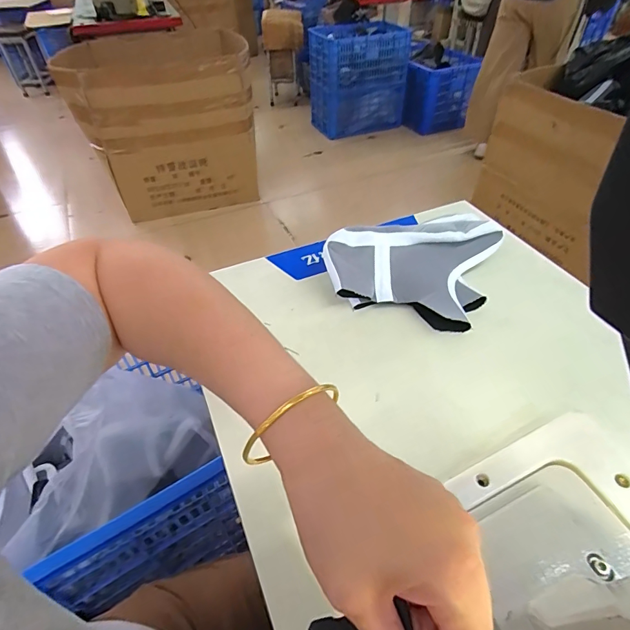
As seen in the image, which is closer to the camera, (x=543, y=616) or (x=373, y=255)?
(x=543, y=616)

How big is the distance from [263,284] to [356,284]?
0.143 m

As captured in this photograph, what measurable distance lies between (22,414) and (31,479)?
54.2 cm

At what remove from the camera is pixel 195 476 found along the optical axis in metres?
0.549

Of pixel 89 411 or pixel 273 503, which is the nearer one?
pixel 273 503

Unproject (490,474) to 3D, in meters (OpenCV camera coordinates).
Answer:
(0.163, 0.148, 0.375)

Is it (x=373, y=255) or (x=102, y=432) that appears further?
(x=102, y=432)

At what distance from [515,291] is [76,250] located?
0.548 m

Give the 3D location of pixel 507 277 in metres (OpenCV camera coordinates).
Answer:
(0.285, -0.056, 0.597)

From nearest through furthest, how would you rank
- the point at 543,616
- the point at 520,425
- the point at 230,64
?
the point at 543,616 < the point at 520,425 < the point at 230,64

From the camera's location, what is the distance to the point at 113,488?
2.049 feet

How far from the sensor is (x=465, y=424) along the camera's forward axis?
429mm

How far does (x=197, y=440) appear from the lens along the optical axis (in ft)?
2.449

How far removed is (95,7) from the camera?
2.068 meters

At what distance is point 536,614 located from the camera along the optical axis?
29.2 cm

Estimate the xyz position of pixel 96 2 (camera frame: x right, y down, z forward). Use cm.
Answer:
(-113.1, -161.9, 208.2)

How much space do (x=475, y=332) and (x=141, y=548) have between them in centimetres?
59.2

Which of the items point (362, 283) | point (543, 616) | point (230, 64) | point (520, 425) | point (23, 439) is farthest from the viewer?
point (230, 64)

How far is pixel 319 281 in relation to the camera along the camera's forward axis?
1.948 feet

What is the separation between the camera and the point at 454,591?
0.536ft

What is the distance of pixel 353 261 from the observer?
550 mm

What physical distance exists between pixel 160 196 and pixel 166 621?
1.969 m

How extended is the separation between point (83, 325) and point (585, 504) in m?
0.417
